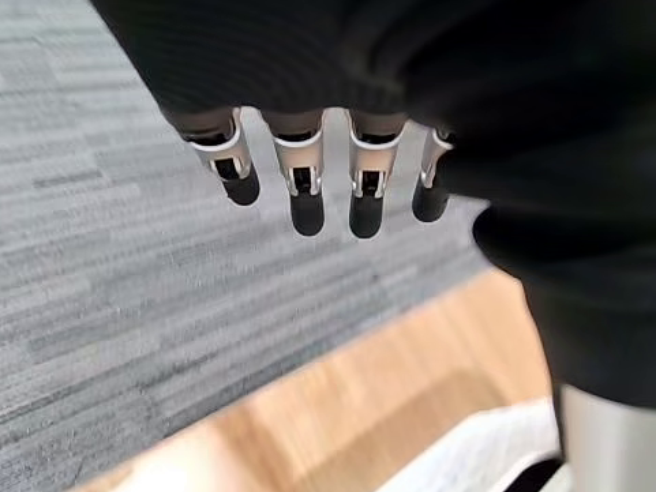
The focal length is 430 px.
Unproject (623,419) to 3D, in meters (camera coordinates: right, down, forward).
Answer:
(0.047, 0.028, 0.065)

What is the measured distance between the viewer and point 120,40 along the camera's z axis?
0.074 meters

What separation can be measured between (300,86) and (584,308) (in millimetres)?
57

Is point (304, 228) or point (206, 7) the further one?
point (304, 228)

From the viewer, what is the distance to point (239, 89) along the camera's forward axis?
0.253ft

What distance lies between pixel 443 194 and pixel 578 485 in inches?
3.61

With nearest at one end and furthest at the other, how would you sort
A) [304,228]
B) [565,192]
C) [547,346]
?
[565,192] < [547,346] < [304,228]

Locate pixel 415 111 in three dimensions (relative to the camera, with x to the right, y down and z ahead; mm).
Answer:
(14, -21, 68)

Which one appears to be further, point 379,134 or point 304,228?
point 304,228

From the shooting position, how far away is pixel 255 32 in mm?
63

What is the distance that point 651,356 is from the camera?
0.191 feet

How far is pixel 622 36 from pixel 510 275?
0.037m

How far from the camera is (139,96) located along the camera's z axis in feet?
2.507

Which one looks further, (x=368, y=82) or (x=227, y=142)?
(x=227, y=142)

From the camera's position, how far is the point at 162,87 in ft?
0.272

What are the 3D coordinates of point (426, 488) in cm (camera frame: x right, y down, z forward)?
(4.4, 10.8, 18.1)

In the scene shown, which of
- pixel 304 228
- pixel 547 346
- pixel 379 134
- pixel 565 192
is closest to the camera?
pixel 565 192

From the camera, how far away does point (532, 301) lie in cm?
7.1

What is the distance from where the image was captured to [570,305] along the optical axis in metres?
0.062

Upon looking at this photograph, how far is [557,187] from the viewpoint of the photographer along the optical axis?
2.10 inches

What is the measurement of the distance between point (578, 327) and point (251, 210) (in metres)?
0.718

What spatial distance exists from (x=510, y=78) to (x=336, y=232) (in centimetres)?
75.6

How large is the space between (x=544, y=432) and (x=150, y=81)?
0.196m
